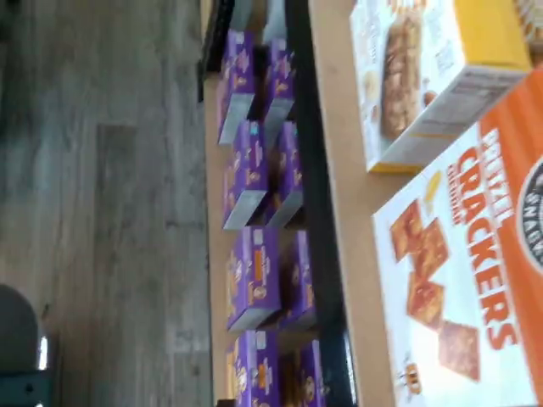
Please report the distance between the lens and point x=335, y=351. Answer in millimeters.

371 mm

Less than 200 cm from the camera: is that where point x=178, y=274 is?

yes

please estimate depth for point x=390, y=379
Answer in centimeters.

33.9 cm

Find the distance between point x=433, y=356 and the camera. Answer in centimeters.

29.3 cm

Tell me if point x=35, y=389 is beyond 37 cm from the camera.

yes

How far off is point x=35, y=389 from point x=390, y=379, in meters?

0.456 m

